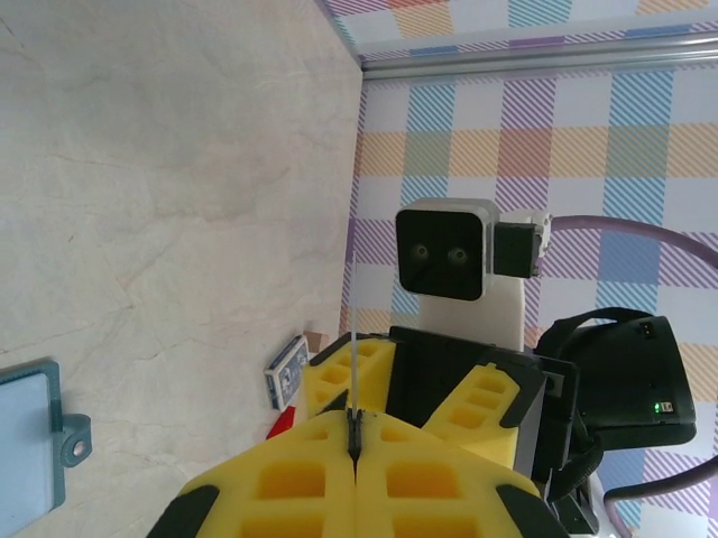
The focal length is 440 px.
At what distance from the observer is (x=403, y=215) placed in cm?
19.9

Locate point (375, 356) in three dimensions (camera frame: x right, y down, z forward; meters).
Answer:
(0.009, 0.035, 0.177)

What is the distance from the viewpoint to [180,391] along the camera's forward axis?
1.378 feet

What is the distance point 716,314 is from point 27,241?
34.49 inches

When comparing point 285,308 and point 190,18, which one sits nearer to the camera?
point 190,18

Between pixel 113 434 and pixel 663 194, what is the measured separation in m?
0.833

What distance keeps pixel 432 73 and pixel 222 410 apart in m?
0.693

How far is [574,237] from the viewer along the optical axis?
752 millimetres

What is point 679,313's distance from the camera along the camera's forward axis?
27.37 inches

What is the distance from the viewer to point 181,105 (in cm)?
39.3

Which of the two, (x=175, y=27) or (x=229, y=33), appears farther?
(x=229, y=33)

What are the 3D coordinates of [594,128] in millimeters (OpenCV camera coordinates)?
(419, -247, 757)

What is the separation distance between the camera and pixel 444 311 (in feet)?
0.702

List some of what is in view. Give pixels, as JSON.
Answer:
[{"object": "card", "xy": [353, 359]}]

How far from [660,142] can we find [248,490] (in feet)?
2.879

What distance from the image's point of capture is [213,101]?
434 millimetres

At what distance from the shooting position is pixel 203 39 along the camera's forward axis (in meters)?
0.411

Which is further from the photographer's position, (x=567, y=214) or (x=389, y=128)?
(x=389, y=128)
